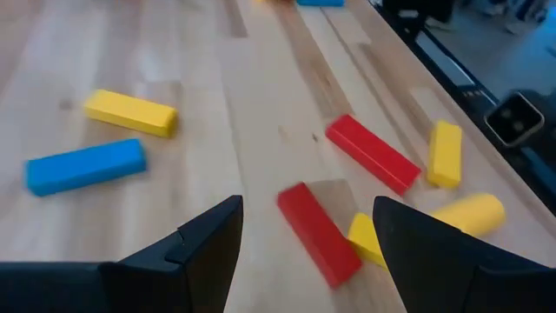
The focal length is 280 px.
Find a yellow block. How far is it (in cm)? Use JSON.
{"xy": [113, 108], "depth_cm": 24.0}
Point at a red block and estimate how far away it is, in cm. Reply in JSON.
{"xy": [328, 248], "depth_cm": 19.4}
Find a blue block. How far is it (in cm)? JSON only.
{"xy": [62, 172], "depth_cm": 19.8}
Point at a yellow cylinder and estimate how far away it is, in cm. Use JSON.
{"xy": [475, 214], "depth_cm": 21.2}
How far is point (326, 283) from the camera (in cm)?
19.3
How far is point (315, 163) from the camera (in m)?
0.255
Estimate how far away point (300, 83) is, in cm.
32.1
